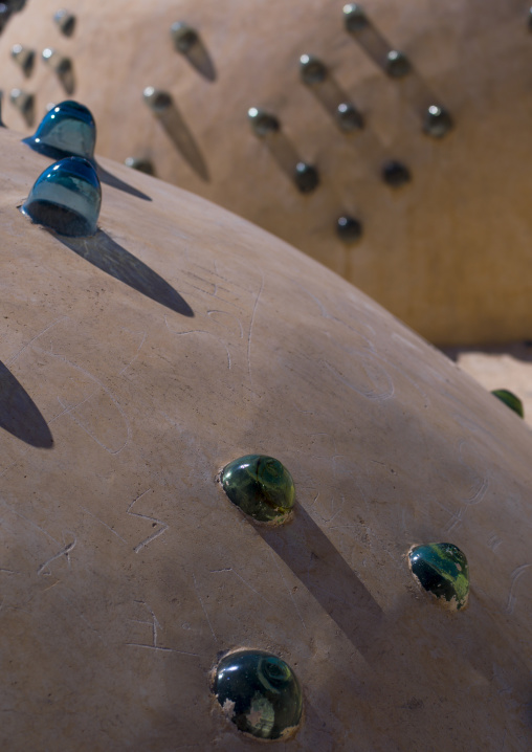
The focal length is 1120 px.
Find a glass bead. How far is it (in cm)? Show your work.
Pixel: (259, 693)
Opposite edges: (224, 657), (293, 732)
Apparent size = sqrt((293 - 224)**2 + (732 - 657)**2) = 102 px
True size ~ 9.0 cm
Distance = focal length * true size / apparent size = 1120 * 9.0 / 102 = 98.8 cm
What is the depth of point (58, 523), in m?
1.007
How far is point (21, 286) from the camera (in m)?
1.156
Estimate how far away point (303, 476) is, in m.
1.167
